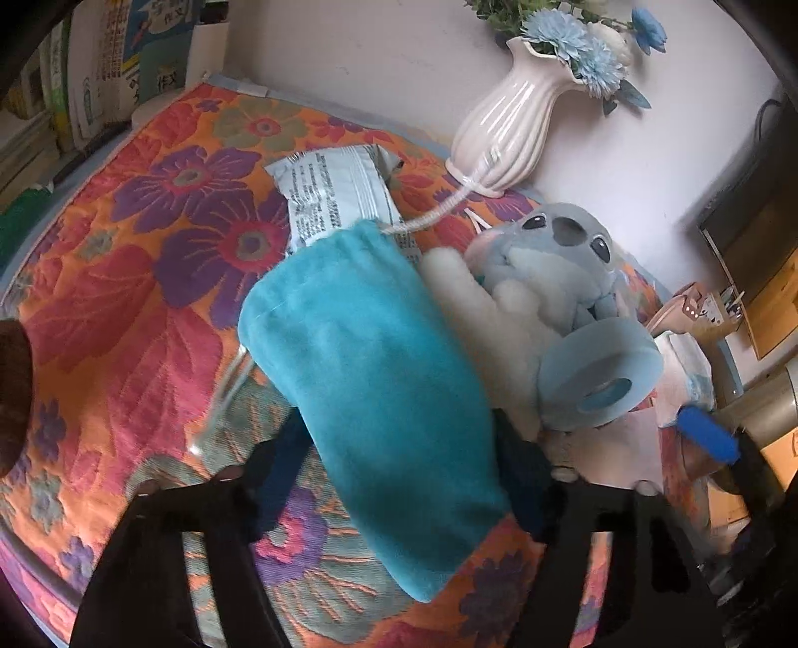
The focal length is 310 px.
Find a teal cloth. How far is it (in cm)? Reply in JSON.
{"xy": [344, 327], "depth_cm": 10.0}
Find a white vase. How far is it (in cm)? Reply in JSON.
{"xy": [511, 120], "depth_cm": 21.5}
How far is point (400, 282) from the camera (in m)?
0.10
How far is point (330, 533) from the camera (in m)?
0.10
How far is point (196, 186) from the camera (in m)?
0.16
